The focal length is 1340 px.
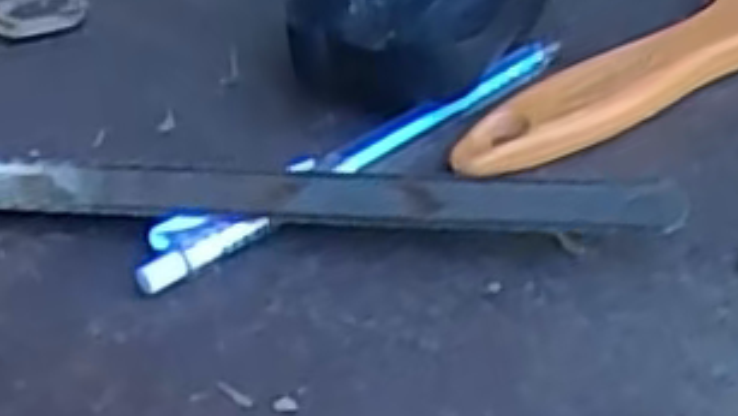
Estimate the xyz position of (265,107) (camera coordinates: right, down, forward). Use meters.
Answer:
(-0.027, -0.026, 0.353)

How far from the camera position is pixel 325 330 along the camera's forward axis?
27.4cm

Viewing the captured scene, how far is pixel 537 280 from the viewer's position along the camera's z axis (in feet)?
0.95

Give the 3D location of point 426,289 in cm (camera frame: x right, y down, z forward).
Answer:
(1.2, 1.7, 28.6)

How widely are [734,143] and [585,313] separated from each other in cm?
8.4

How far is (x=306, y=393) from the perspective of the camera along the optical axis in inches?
10.18

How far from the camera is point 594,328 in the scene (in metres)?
0.28

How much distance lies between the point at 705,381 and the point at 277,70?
0.511 ft

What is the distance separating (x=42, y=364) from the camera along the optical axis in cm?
26.5

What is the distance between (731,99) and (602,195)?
0.213ft

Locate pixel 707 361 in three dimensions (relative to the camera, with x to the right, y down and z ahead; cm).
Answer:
(6.7, 3.1, 26.7)

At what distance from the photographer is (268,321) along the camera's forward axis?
0.28 m

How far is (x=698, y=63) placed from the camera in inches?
13.73

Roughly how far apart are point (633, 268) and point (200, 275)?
93mm

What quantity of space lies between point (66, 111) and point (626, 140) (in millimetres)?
144

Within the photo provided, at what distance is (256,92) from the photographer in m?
0.36

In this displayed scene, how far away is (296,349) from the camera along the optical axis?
26.9 cm
